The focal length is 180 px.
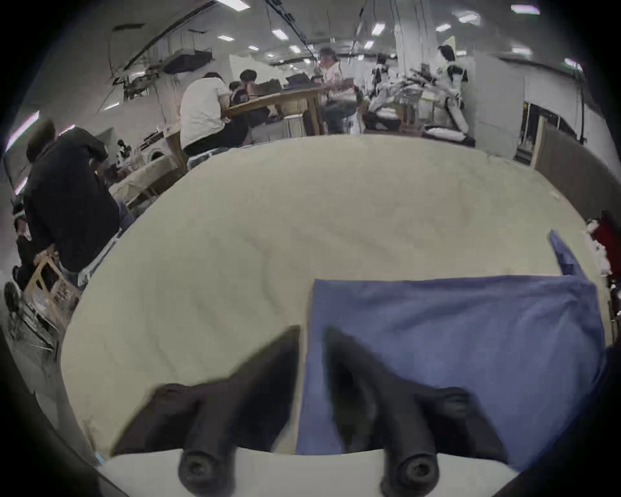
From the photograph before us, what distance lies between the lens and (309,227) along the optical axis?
27.2 centimetres

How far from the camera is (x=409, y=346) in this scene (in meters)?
0.13

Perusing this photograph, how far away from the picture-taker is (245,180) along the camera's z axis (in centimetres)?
46.2

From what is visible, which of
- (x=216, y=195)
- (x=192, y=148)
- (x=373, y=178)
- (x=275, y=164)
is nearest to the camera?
(x=373, y=178)

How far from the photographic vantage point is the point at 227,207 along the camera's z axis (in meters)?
0.36

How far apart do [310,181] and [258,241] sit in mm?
197

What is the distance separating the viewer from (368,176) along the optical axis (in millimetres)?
373

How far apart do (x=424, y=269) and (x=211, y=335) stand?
0.25 metres

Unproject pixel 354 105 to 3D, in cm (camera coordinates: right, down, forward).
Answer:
(46.3, -152.9, 154.8)

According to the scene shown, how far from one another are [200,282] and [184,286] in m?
0.03

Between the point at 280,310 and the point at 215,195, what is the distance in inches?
14.99

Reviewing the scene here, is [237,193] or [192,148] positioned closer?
[237,193]

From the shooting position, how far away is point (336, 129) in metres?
1.59

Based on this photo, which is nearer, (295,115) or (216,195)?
(216,195)

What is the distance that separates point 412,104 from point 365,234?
4.09m

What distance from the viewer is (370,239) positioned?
0.778ft

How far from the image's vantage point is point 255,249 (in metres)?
0.26

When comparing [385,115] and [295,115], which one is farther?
[385,115]

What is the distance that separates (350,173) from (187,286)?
387 millimetres

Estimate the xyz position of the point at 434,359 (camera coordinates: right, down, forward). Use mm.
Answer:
(103, 92, 112)

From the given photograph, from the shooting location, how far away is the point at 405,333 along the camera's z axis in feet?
0.44

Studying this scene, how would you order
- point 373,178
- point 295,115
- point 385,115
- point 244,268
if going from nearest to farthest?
point 244,268, point 373,178, point 295,115, point 385,115

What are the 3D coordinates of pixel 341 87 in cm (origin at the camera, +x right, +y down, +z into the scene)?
(30.3, -162.4, 137.2)
